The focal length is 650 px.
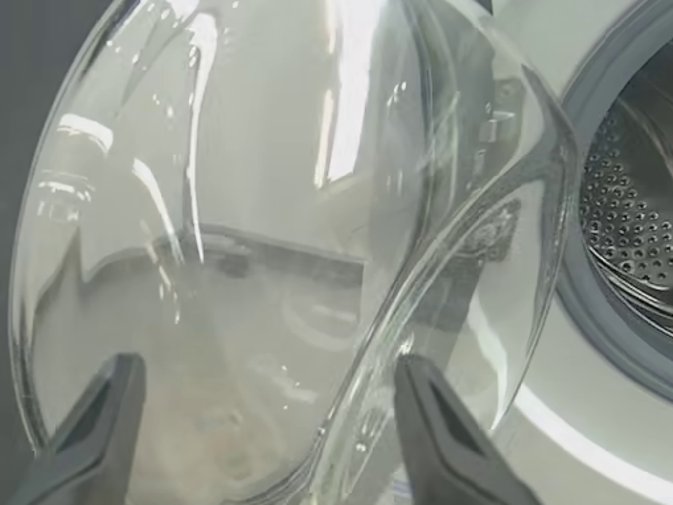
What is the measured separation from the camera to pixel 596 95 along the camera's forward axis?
461mm

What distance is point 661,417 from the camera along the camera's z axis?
1.734 feet

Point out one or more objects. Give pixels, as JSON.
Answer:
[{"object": "glass bowl", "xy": [280, 214]}]

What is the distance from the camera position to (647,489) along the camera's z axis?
1.758 feet

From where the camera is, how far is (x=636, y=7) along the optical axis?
437 millimetres

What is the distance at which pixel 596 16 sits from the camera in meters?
0.45

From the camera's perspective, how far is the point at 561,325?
0.54 m
